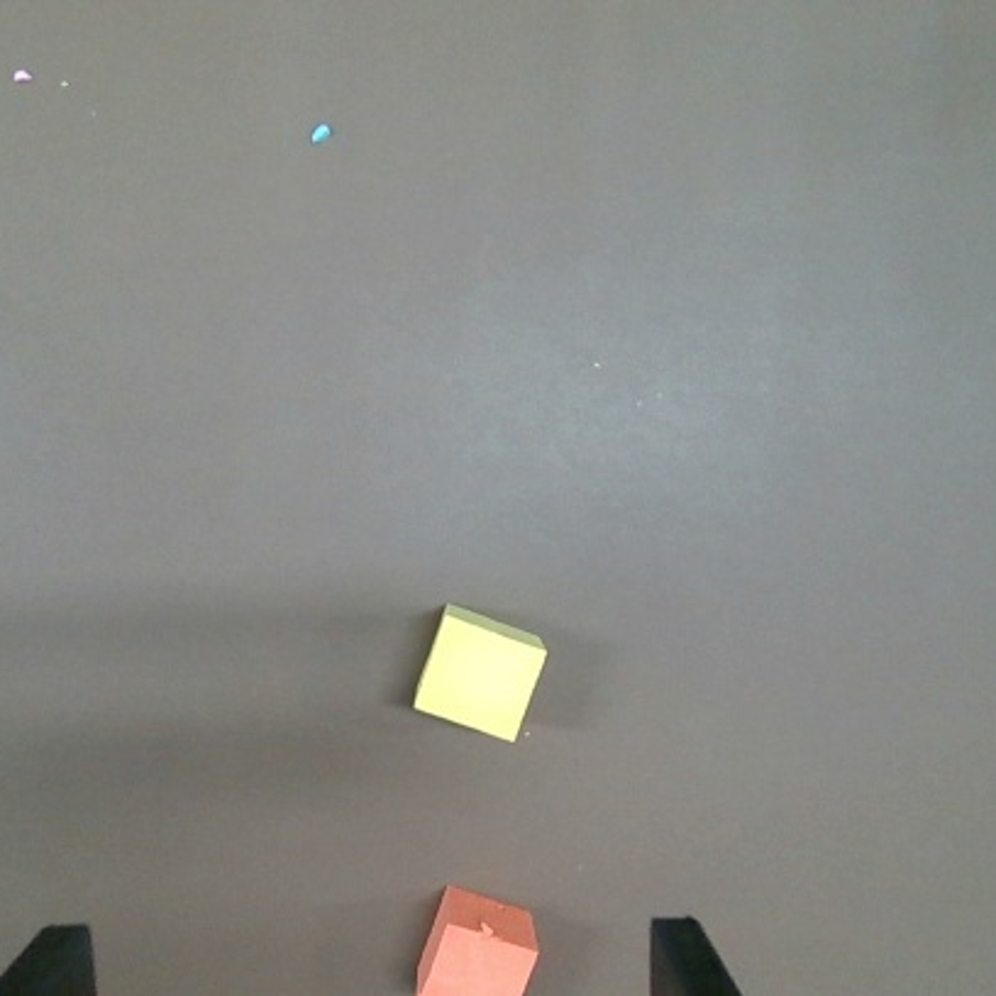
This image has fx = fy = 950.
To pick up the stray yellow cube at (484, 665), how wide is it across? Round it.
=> 6 cm
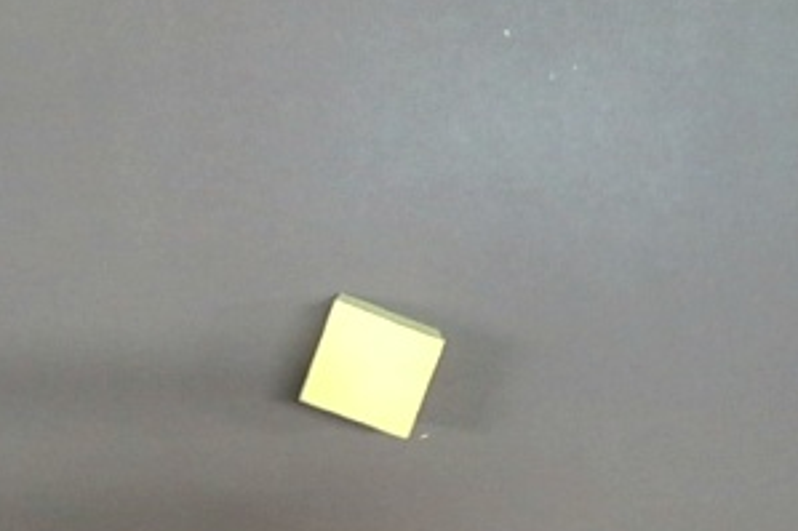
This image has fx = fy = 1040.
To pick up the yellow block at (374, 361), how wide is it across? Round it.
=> 6 cm
